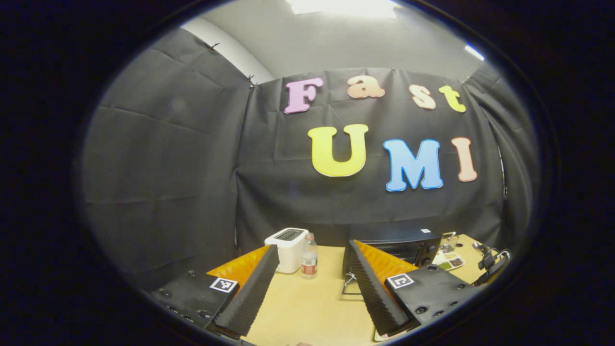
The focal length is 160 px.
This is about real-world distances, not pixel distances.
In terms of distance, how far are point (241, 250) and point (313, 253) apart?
2.312ft

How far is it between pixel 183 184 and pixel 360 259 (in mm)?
808

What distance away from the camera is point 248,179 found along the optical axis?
0.94 metres

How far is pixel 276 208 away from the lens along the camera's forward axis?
2.974 ft

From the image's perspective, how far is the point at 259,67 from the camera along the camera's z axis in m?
2.03

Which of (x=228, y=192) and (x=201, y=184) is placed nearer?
(x=201, y=184)

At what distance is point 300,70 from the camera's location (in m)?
2.24

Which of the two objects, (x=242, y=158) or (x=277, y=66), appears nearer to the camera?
(x=242, y=158)

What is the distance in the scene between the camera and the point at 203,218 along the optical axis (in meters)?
0.65

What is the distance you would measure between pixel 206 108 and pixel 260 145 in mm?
484

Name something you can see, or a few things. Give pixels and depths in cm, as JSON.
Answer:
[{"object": "oven", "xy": [399, 245], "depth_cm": 40.7}]

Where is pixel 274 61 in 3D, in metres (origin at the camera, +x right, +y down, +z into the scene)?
(-0.616, -2.406, 2.045)

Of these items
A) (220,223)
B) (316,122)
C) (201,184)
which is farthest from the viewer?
(316,122)

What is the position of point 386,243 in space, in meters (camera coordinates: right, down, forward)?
(0.267, 0.260, 0.422)

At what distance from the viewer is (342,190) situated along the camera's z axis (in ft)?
2.76

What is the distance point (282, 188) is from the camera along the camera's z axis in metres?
0.91

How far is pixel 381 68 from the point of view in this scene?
913mm

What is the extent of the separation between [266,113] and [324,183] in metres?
0.77
